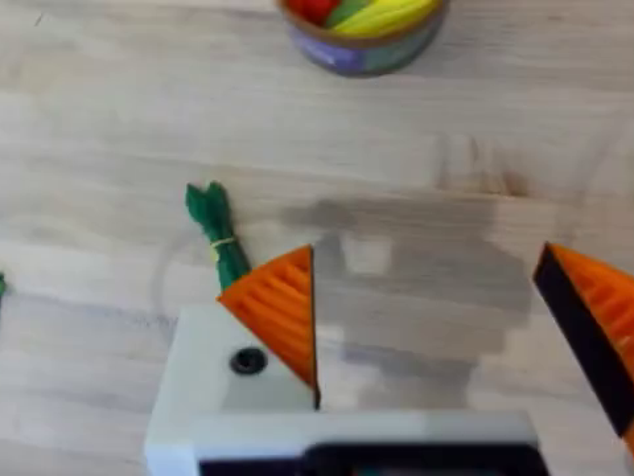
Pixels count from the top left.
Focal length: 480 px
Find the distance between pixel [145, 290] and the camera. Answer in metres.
0.423 metres

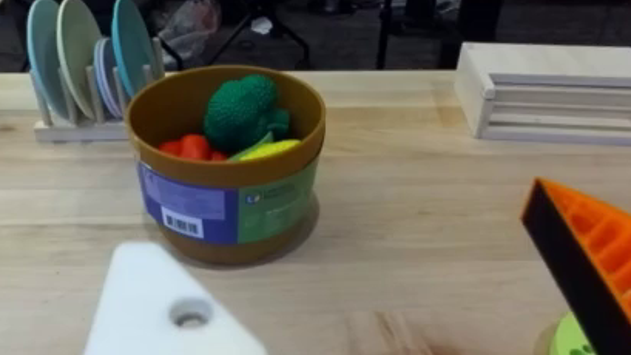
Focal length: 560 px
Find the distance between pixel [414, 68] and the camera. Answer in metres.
2.737 metres

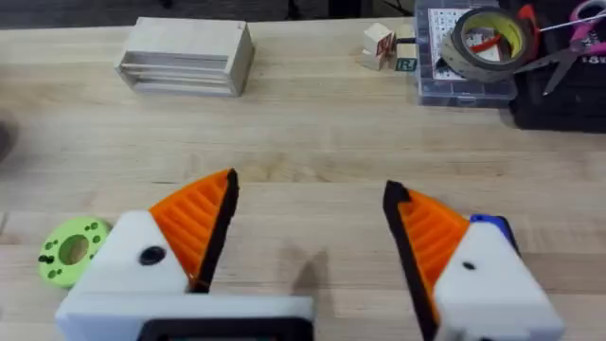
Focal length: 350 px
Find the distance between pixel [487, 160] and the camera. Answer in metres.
0.470 metres

